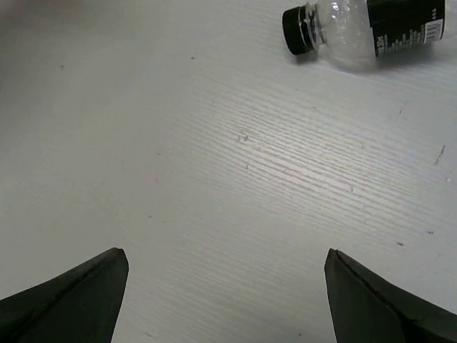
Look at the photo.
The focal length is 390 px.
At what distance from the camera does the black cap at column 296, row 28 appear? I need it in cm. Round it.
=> 28 centimeters
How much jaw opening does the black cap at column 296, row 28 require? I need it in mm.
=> 18 millimeters
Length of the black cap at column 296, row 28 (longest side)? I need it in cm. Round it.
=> 3 centimeters
